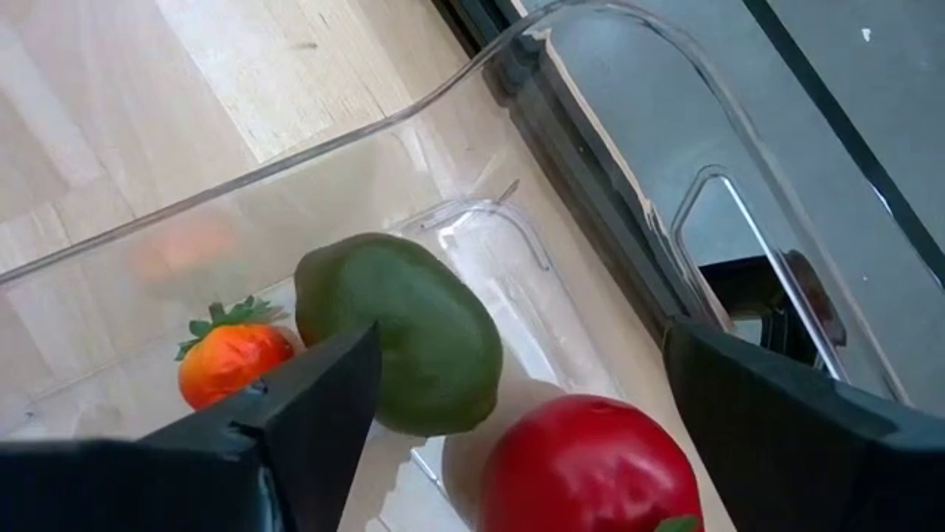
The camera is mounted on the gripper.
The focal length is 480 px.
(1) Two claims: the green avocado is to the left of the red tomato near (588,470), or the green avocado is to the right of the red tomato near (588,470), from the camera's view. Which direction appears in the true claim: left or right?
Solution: Left
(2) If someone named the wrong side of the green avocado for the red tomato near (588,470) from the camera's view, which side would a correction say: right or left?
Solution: Right
